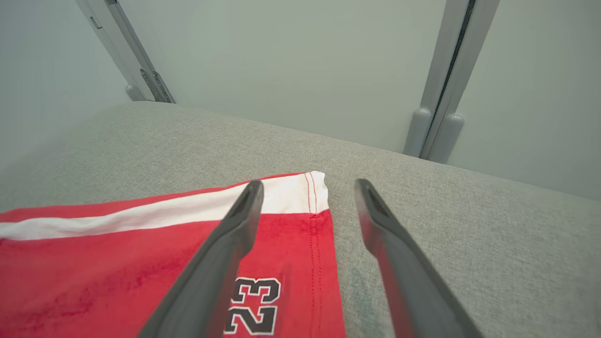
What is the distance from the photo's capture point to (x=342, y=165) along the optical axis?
25.8cm

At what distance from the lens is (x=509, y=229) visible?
18.6 cm

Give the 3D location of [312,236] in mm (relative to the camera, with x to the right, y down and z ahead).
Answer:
(10, 55, 187)

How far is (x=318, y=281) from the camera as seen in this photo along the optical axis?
161 millimetres

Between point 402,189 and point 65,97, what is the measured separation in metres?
0.94

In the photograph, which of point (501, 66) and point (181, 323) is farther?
point (501, 66)

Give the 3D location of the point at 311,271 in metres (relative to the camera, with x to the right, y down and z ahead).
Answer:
(0.008, 0.074, 0.167)

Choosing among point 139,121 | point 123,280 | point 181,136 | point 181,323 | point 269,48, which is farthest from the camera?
point 269,48

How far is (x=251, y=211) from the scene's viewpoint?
8.9 centimetres

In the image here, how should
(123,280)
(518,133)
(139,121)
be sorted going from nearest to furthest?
1. (123,280)
2. (139,121)
3. (518,133)

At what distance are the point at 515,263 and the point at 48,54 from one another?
40.84 inches

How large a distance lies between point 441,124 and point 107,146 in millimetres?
637

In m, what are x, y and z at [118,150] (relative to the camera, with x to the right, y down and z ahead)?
(-0.253, -0.025, 0.319)

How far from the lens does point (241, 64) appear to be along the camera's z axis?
0.69 metres

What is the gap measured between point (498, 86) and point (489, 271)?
42.7 cm

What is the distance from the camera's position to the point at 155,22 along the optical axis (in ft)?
2.40

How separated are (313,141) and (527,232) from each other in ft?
0.73

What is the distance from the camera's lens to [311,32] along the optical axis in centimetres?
52.9

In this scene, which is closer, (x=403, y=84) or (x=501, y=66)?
(x=501, y=66)

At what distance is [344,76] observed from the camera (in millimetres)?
563

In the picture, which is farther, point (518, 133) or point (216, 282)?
point (518, 133)

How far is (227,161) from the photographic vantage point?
27.5 centimetres

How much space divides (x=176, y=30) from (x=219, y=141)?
0.63 m
